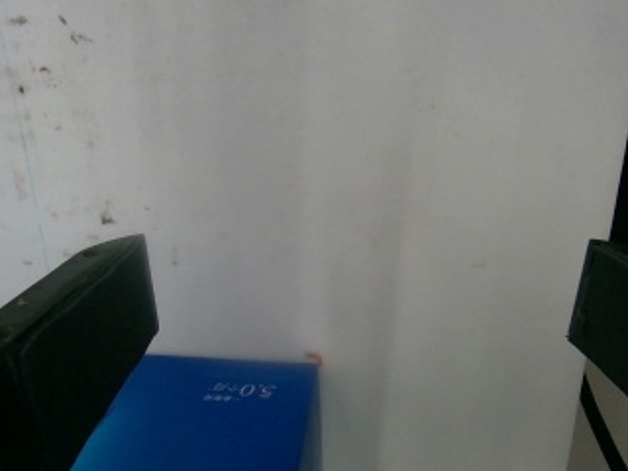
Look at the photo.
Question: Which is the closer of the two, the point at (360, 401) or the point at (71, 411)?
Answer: point at (71, 411)

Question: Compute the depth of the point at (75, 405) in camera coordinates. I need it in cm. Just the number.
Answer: 6.7

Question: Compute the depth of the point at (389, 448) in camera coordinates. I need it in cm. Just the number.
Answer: 24.9

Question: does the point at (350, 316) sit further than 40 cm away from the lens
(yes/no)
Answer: No.

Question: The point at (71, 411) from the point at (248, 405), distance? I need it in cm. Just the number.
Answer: 14.5

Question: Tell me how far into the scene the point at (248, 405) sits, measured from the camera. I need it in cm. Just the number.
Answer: 20.1

